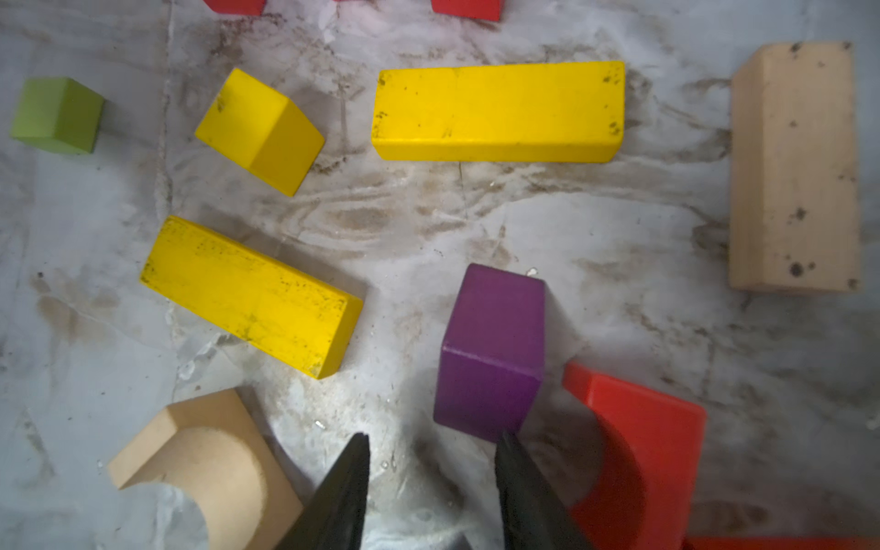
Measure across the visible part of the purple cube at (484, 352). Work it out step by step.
Actual span ~ 2.9 cm
Edges: (443, 342), (543, 367)
Span in pixels = sqrt((543 - 443)**2 + (367 - 342)**2) = 103 px
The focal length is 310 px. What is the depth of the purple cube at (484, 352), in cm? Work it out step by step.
Depth = focal length * actual span / span in pixels = 310 * 2.9 / 103 = 8.7 cm
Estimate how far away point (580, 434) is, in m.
0.11
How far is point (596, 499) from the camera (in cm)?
9.9
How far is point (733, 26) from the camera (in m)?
0.12
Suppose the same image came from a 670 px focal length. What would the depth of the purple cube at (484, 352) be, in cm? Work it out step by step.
Depth = focal length * actual span / span in pixels = 670 * 2.9 / 103 = 18.9 cm
